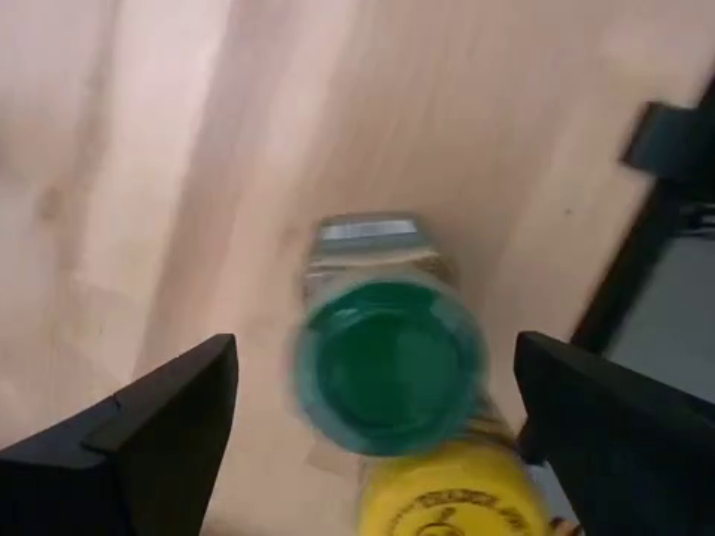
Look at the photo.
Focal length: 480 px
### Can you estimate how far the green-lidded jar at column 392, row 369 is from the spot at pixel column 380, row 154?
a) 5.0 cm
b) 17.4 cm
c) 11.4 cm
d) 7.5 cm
c

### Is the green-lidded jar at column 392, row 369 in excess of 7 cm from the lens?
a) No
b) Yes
b

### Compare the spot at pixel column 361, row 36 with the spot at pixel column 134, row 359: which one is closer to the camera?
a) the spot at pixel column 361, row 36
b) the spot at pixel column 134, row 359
a

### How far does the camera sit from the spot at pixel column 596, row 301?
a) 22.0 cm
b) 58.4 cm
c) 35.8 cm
a

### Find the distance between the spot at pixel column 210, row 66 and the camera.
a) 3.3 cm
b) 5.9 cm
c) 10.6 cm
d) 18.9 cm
d

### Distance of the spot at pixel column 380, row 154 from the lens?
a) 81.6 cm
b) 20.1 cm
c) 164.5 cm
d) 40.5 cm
b

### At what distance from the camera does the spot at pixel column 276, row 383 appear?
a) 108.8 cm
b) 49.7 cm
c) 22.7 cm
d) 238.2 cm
c

